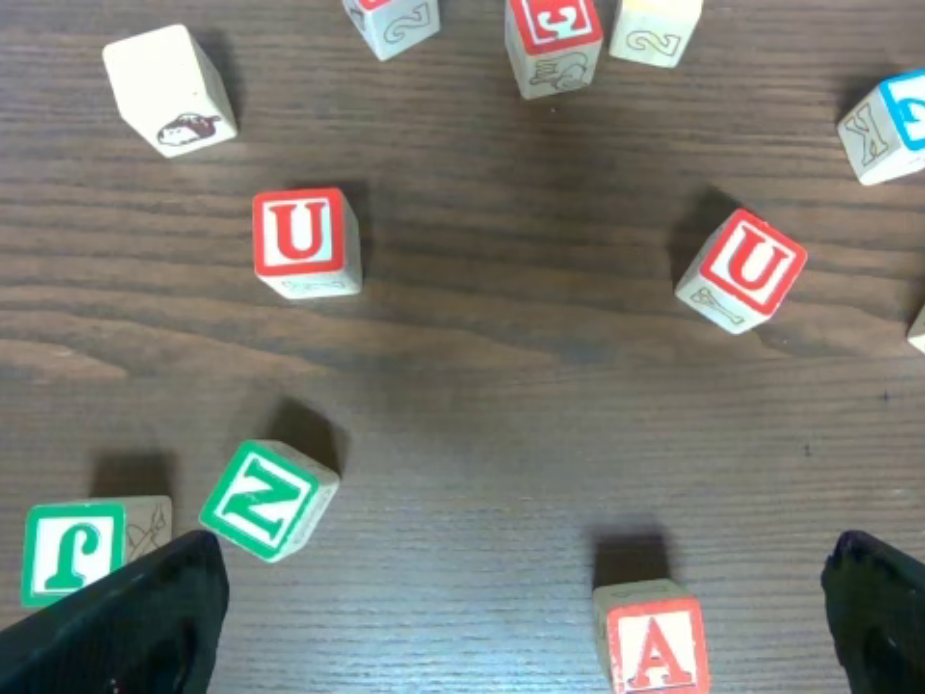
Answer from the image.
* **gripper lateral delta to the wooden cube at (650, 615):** right by 4 centimetres
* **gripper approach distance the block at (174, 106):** 16 centimetres
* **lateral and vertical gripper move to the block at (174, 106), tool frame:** left by 12 centimetres, up by 5 centimetres
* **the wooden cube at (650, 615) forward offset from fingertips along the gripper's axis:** 7 centimetres
